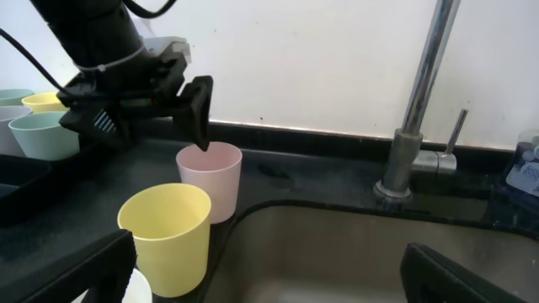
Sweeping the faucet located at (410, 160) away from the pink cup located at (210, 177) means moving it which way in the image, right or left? Right
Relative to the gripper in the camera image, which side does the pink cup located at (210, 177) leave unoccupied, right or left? Right
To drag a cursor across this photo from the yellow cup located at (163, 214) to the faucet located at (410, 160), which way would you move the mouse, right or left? Right
